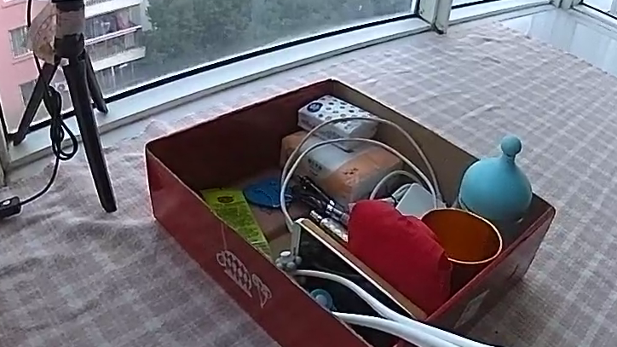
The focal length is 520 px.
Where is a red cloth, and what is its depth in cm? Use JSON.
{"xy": [396, 250], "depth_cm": 37.5}
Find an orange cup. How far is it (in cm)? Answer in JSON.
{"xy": [462, 239], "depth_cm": 43.9}
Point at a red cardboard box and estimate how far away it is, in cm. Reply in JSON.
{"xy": [213, 228], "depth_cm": 42.3}
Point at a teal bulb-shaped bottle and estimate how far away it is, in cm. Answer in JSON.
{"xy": [498, 182], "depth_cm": 41.4}
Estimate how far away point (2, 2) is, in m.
0.497
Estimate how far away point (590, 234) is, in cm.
55.5
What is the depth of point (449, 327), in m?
0.375
